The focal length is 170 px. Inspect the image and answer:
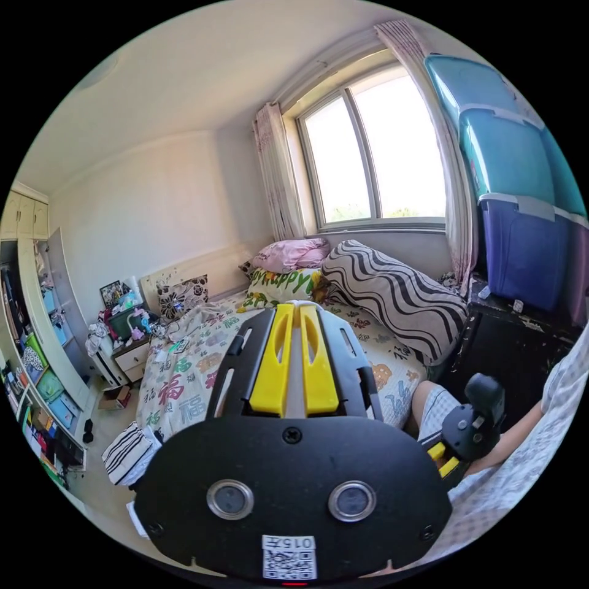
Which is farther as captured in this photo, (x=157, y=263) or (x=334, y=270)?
(x=157, y=263)

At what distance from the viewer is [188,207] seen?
192.7 centimetres

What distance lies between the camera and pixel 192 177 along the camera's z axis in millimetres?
1821

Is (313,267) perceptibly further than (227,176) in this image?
No

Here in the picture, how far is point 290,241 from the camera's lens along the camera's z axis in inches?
74.75

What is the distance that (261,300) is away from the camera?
1778 mm

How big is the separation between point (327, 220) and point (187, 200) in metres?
1.97

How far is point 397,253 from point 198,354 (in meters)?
1.77

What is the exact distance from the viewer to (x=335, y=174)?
1618 millimetres

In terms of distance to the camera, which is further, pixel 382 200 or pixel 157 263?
pixel 157 263

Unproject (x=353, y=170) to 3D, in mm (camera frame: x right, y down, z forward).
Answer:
(581, -1336, 1420)

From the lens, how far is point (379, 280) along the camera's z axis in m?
0.97

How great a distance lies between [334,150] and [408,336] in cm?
197.7

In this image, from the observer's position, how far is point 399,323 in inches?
31.83

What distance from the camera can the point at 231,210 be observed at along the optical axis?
2.28 meters

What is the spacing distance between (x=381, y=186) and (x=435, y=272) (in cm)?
95.0

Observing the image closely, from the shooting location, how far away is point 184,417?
2.104 feet

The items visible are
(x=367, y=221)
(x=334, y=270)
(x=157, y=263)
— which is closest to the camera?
(x=334, y=270)

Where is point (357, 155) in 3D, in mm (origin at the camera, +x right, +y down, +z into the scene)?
(601, -1444, 1296)

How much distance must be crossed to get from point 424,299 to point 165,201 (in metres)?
2.97

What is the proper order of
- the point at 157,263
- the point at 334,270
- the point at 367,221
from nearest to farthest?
the point at 334,270
the point at 367,221
the point at 157,263

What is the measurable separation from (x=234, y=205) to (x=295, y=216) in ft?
3.48

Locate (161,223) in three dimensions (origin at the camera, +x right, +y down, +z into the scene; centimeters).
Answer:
(-184.9, -103.8, 176.2)
